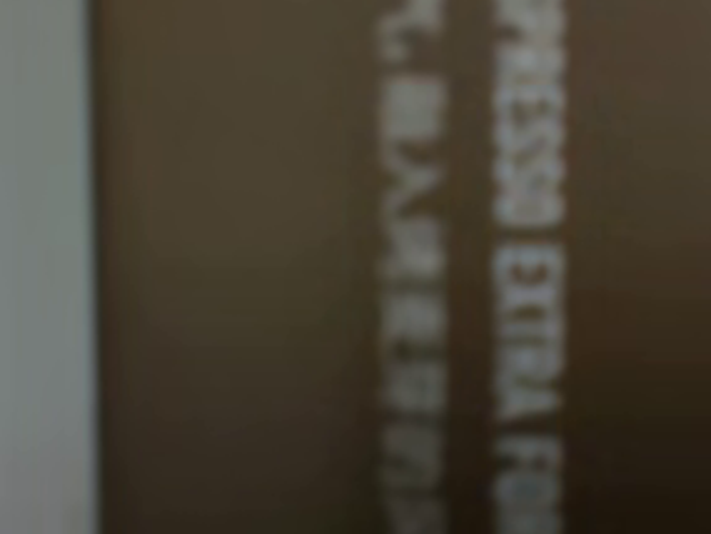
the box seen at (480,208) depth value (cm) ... 7
